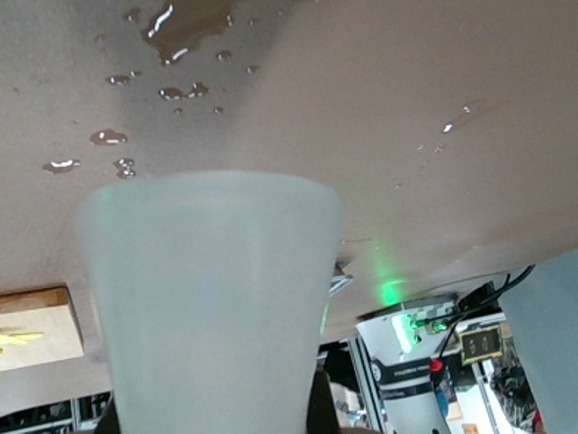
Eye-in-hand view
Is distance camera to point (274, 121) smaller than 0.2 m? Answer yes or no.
no
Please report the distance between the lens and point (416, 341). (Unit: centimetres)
124.6 cm
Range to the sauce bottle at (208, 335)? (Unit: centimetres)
12.0 cm
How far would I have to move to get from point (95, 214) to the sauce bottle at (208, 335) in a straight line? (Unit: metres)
0.041 m
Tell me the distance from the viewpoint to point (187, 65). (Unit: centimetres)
21.7 cm
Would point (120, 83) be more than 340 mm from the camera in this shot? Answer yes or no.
no
